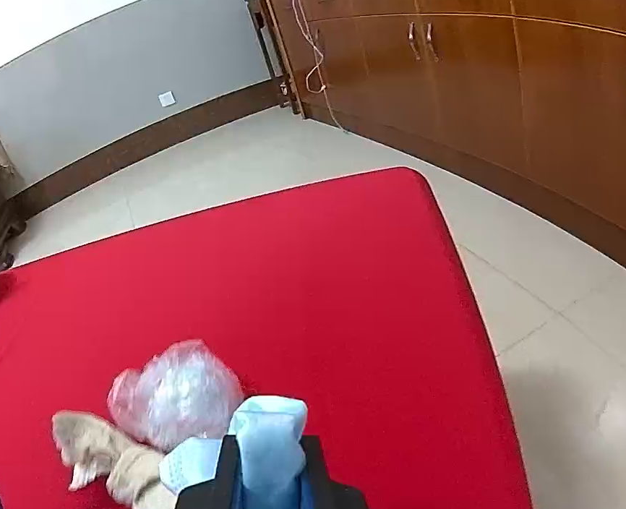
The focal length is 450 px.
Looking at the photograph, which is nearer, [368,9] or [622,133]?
[622,133]

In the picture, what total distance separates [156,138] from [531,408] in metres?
2.584

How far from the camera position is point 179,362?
0.742ft

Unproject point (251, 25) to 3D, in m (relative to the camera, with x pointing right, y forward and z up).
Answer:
(-0.342, 2.552, 1.476)

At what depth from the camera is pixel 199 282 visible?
384mm

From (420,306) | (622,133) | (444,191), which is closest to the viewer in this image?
(420,306)

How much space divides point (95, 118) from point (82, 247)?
2278mm

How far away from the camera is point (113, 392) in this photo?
0.752ft

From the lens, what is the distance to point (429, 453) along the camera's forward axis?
0.199 meters

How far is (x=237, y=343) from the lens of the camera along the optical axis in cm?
30.2

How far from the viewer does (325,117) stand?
2.192 metres

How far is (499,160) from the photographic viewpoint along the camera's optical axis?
121.8 centimetres

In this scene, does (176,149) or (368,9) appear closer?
(368,9)

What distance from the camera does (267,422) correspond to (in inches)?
4.02

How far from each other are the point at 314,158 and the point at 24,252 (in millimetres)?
1522

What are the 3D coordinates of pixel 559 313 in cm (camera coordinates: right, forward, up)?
(53.8, 85.3, -10.4)

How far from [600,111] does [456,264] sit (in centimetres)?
80.1
